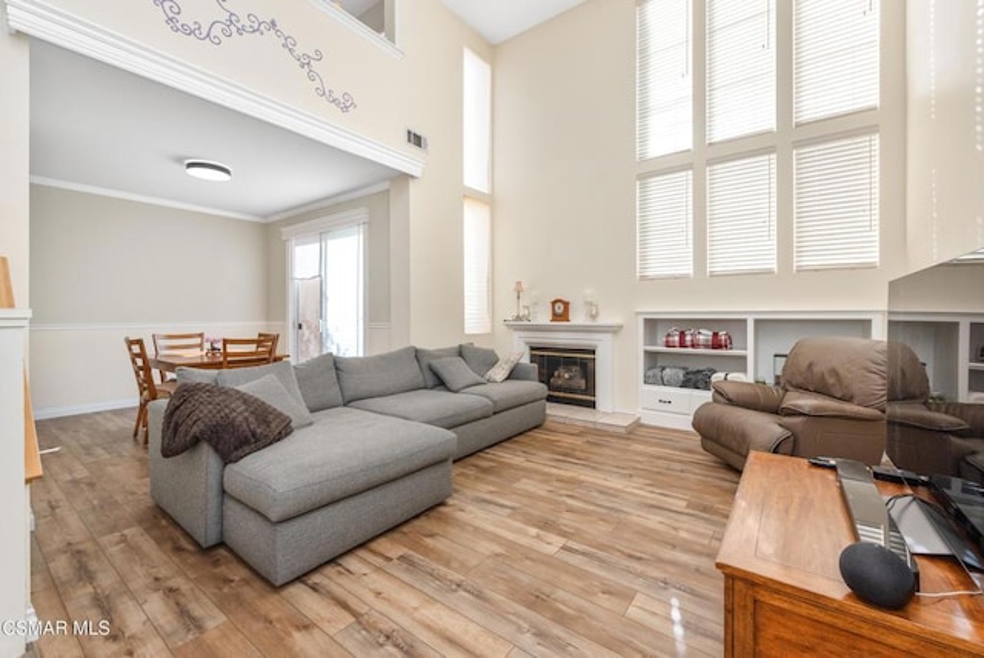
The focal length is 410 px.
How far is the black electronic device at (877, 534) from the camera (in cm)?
89.6
